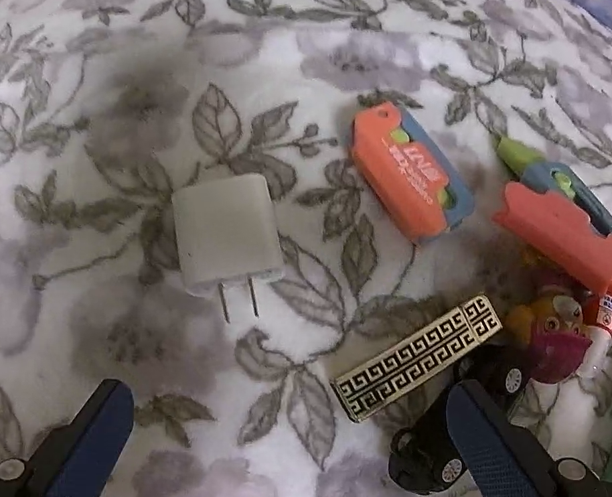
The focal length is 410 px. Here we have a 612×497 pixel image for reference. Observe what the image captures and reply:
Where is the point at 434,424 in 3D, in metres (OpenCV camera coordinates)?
(0.051, 0.068, 0.146)

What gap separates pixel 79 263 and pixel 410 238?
0.161 metres

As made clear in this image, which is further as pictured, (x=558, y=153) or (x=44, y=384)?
(x=558, y=153)

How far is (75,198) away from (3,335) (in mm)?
81

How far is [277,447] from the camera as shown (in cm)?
15.9

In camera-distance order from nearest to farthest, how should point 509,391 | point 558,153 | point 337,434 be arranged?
1. point 509,391
2. point 337,434
3. point 558,153

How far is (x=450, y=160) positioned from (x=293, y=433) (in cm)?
16.0

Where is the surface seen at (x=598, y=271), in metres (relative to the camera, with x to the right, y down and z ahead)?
(0.129, 0.008, 0.147)

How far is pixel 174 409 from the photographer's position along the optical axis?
0.527ft

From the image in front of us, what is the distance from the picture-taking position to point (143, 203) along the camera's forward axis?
190mm

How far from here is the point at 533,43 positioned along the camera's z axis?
25.5 centimetres

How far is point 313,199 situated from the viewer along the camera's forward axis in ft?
0.647

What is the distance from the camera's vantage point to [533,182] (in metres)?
0.187

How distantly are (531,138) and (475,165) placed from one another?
2.02 inches

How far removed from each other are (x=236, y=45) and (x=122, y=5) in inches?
4.38

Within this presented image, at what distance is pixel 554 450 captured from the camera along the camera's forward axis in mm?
165

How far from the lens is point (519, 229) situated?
171 mm

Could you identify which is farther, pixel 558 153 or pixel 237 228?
pixel 558 153

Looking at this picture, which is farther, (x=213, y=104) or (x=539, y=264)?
(x=213, y=104)

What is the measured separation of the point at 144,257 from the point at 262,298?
59mm

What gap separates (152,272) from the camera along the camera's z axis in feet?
0.588

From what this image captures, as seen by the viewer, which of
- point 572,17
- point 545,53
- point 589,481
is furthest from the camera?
point 572,17

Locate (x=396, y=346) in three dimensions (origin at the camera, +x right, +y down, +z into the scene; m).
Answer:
(0.037, 0.040, 0.164)
